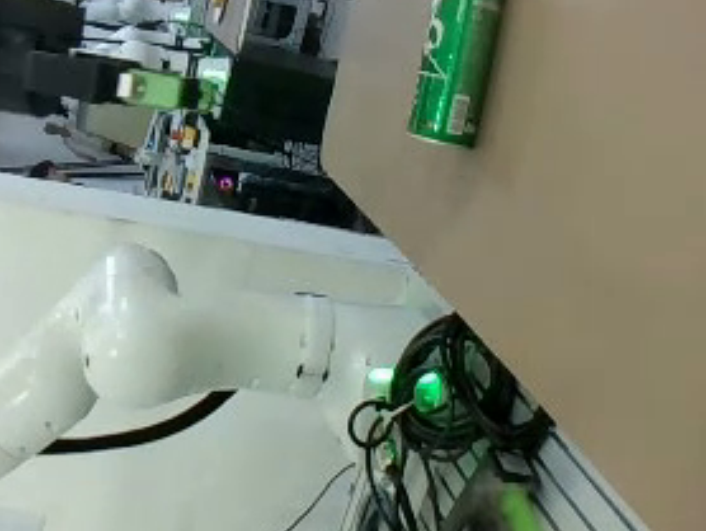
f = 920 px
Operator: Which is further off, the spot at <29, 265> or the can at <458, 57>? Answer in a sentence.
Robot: Comparing the can at <458, 57> and the spot at <29, 265>, the more distant object is the spot at <29, 265>.
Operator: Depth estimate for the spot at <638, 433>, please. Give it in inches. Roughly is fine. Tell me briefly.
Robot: The camera is separated from the spot at <638, 433> by 18in.
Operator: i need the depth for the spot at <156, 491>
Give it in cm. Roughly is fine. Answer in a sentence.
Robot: Relative to the camera, the spot at <156, 491> sits at a depth of 197cm.
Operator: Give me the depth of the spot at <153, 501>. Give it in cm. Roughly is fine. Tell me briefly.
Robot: Measured from the camera, the spot at <153, 501> is 198cm away.
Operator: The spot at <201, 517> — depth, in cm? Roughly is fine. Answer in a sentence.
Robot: From the viewpoint of this photo, the spot at <201, 517> is 202cm away.
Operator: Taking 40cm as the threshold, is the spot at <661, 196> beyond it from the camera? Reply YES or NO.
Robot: YES
